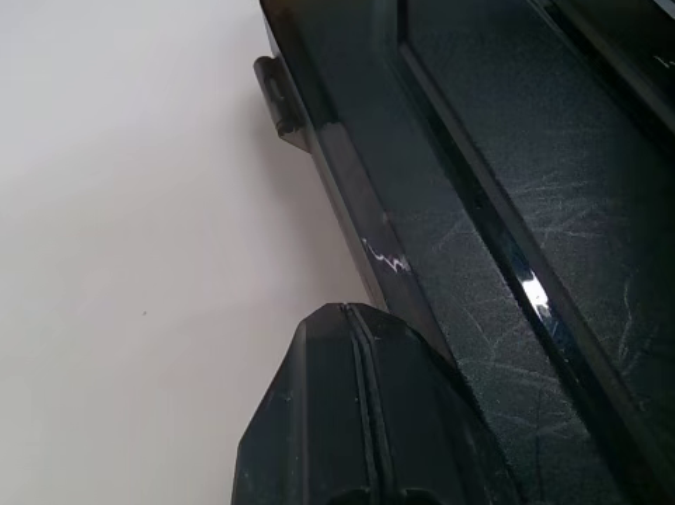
Q: Give me the range from the camera to pixel (x=411, y=303).
A: That's 9.2 centimeters.
Q: If I drew a straight line from pixel (x=570, y=190) to pixel (x=411, y=303), how long would it be?
A: That's roughly 3.3 centimeters.
Q: Work out how far pixel (x=535, y=445) is from the camera's viewpoint.
A: 7.6 centimeters from the camera.
